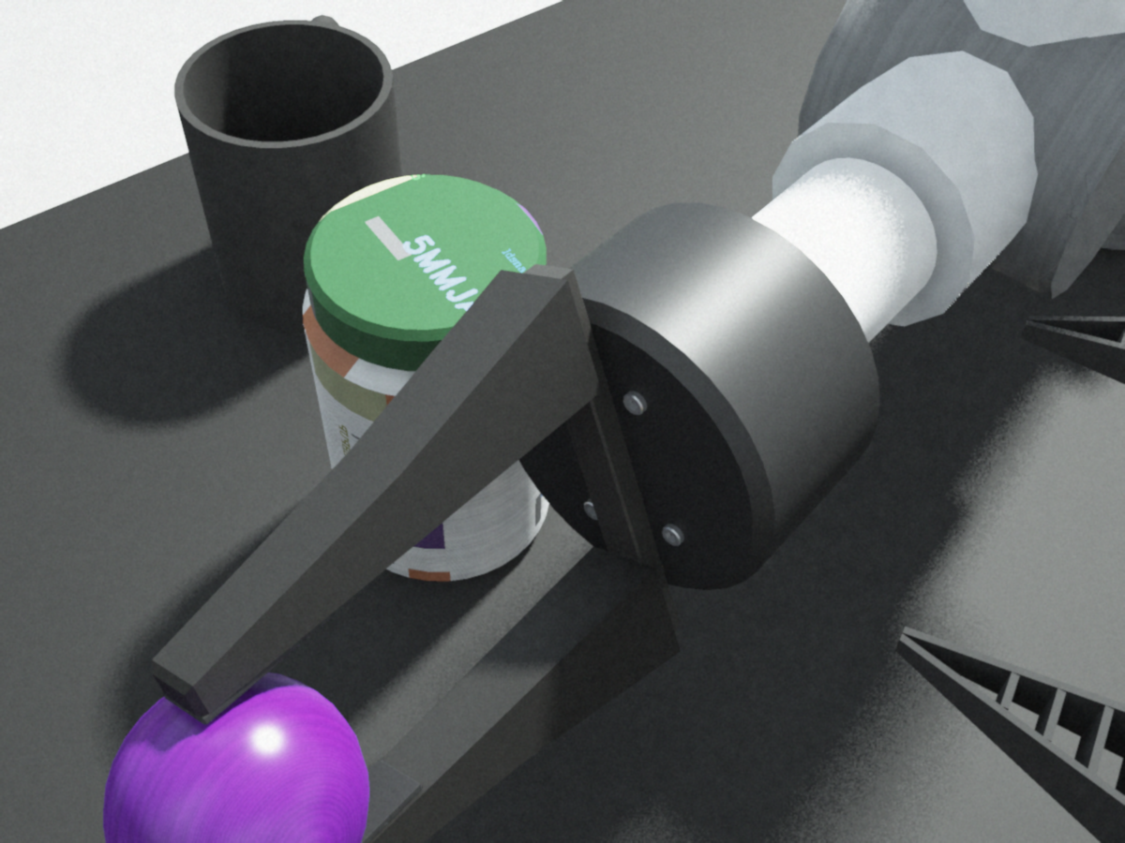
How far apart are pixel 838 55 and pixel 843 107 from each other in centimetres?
2.8

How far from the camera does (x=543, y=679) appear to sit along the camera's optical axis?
244 mm

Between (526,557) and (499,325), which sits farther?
(526,557)

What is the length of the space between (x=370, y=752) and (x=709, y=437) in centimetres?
16.5

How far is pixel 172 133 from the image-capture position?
1.62 m

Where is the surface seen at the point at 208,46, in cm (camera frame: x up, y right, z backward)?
(12.7, -12.0, -41.8)

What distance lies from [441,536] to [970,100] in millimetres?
185

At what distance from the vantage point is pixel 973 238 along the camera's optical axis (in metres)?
0.30

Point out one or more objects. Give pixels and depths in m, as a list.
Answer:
- mug [283, 178]: 0.393 m

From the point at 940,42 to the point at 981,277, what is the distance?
0.17 m

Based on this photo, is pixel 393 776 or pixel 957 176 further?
pixel 957 176

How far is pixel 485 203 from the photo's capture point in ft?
1.07

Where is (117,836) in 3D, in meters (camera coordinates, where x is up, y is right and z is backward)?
(-0.064, -0.069, -0.190)

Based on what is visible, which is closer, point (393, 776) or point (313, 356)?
point (393, 776)

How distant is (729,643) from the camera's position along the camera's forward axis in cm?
37.2

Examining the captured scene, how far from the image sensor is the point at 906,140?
0.961ft

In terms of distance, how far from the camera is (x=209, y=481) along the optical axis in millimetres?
405

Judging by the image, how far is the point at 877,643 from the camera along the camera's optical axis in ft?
1.22
